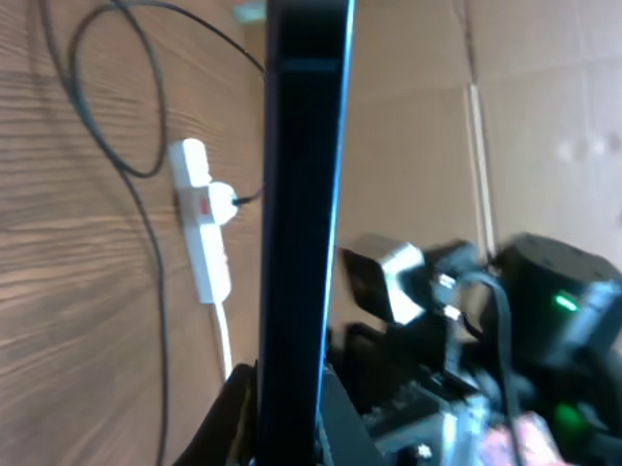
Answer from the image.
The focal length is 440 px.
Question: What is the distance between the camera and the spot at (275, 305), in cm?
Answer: 5.8 cm

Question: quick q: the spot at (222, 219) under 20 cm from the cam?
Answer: no

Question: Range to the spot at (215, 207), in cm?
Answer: 50.6 cm

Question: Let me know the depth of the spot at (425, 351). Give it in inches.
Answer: 10.0 in

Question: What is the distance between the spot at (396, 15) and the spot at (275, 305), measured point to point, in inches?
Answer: 37.3 in

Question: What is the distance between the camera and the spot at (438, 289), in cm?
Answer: 24.0 cm

